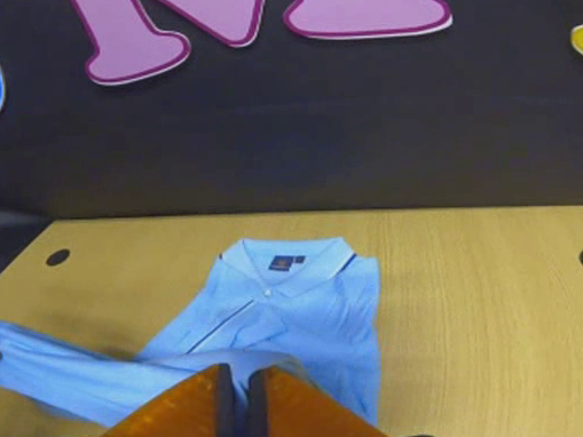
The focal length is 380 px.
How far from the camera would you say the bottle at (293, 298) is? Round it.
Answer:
The camera can't see the bottle from here.
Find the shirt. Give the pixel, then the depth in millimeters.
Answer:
(304, 307), 412 millimeters
